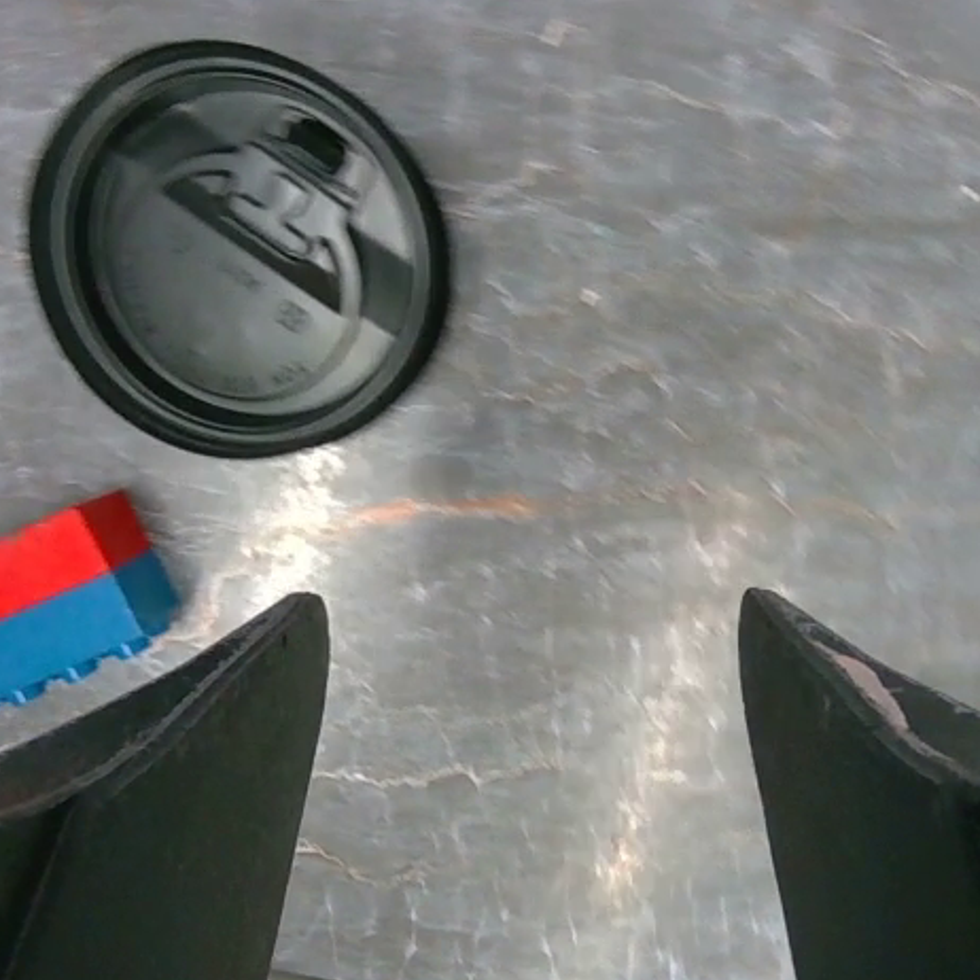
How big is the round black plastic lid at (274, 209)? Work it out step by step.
Real size ~ 9.4 cm
Endpoints: (95, 390), (372, 112)
Size in pixels = sqrt((372 - 95)**2 + (390 - 112)**2) = 392 px
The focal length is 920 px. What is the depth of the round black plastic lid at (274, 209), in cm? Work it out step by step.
Distance from the camera = focal length * real size / size in pixels = 920 * 9.4 / 392 = 22.1 cm
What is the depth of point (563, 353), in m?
0.267
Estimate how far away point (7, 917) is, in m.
0.059
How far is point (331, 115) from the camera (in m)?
0.208
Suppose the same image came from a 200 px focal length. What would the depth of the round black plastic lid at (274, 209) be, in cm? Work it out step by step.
Distance from the camera = focal length * real size / size in pixels = 200 * 9.4 / 392 = 4.8 cm
